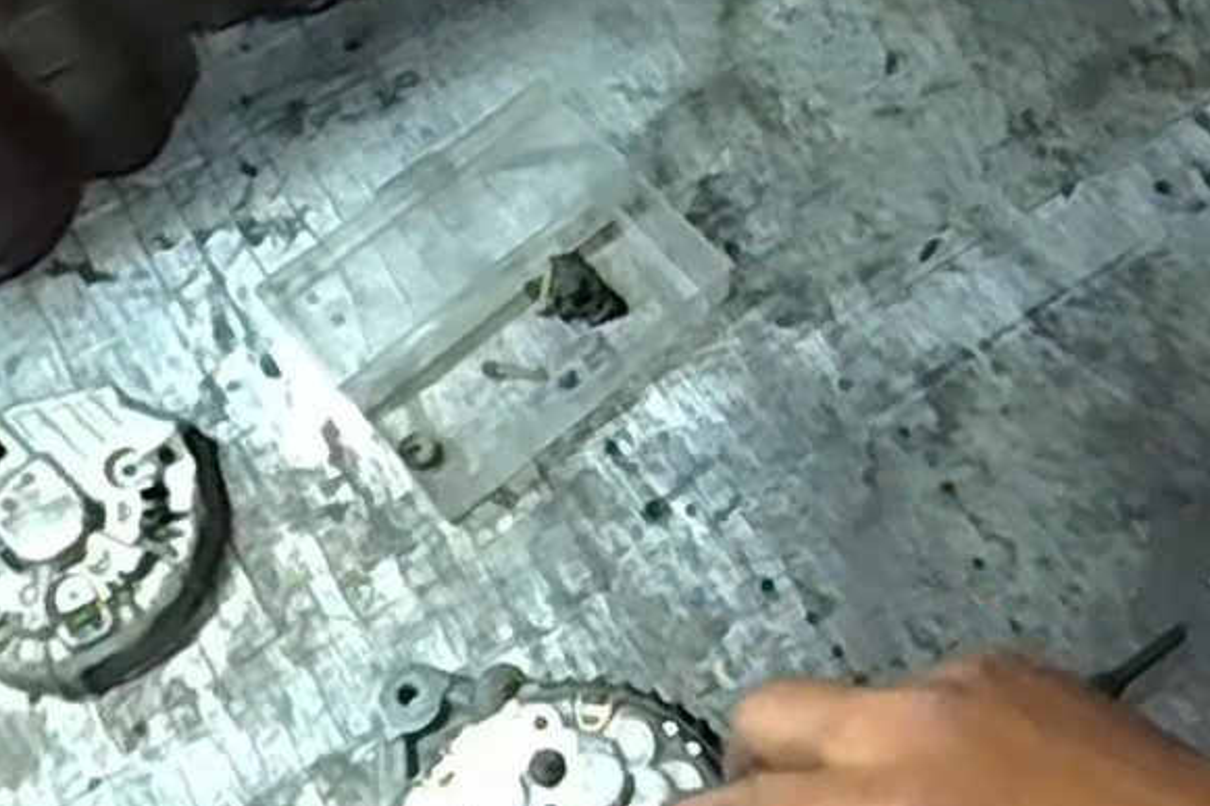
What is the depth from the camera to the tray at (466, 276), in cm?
67.5
